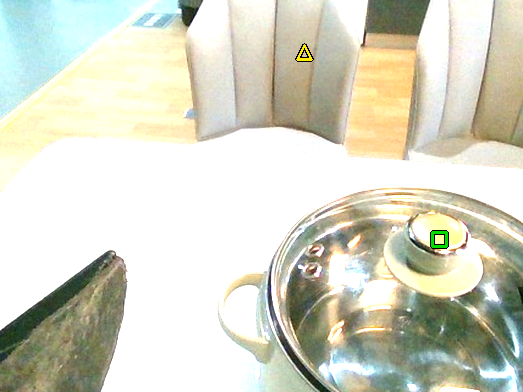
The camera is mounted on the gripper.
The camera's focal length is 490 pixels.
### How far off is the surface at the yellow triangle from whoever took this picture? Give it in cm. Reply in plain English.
Roughly 139 cm from the viewpoint.

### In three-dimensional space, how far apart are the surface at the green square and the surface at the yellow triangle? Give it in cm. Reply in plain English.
It's about 116 cm.

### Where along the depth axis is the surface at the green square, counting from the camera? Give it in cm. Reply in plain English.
About 32 cm from the camera.

